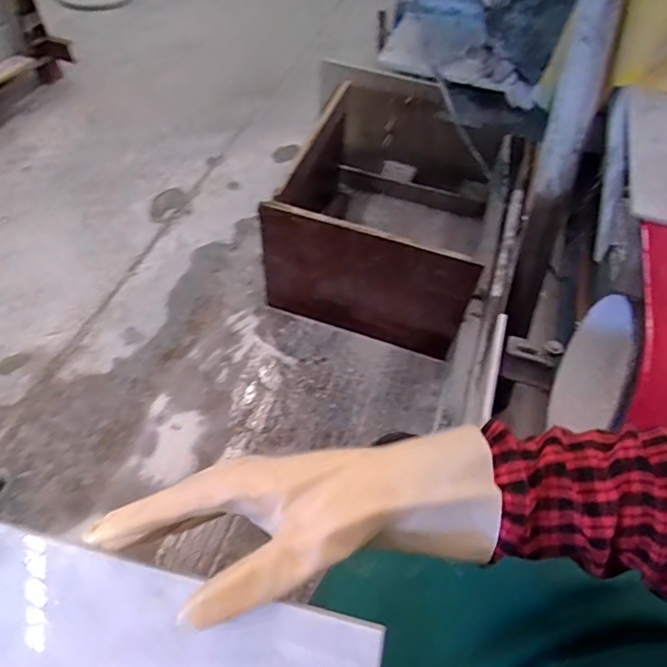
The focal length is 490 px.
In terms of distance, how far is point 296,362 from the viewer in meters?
1.40

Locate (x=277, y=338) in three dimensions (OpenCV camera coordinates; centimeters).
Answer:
(-16.5, 1.6, 145.4)

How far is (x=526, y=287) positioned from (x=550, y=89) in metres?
0.42

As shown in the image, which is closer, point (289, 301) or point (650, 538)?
point (650, 538)

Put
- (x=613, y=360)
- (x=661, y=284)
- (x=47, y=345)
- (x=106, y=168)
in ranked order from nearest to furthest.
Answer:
(x=661, y=284) < (x=613, y=360) < (x=47, y=345) < (x=106, y=168)

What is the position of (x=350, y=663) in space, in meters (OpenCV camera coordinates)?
(0.008, 0.165, 0.244)

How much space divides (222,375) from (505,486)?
3.804 feet

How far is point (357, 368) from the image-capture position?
55.25 inches

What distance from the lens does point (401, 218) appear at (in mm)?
1824

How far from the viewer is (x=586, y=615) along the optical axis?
0.39 metres

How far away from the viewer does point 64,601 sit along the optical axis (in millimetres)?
291

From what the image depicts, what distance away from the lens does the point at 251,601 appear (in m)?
0.25

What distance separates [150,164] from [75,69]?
29.39 inches

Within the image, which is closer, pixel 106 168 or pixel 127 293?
pixel 127 293

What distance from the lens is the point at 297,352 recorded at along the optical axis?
4.746ft

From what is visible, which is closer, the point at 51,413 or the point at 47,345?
the point at 51,413

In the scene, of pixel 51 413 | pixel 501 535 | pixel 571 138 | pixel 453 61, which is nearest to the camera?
pixel 501 535

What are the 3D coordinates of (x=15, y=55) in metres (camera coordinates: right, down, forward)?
(-1.268, -1.108, 1.953)

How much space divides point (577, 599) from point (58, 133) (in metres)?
2.29

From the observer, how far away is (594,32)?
83.7 centimetres

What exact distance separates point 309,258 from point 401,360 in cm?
38.3

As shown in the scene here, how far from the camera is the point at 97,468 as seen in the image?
47.29 inches

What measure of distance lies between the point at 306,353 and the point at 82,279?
0.76 metres
